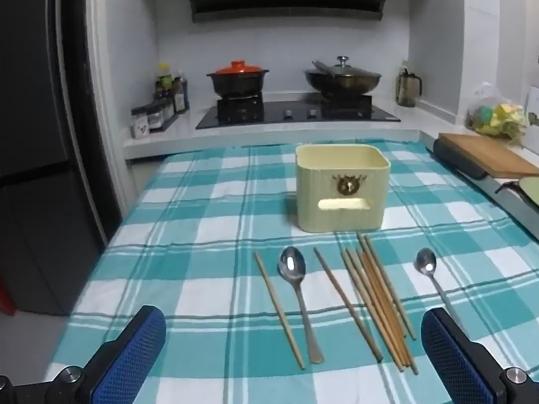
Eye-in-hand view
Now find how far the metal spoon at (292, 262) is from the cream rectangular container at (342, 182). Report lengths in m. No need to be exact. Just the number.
0.15
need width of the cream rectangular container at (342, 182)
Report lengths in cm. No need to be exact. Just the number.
16
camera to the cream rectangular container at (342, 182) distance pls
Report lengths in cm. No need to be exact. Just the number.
49
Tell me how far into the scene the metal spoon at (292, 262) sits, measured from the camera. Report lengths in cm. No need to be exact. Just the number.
45
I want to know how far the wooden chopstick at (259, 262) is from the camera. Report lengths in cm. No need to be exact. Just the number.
47
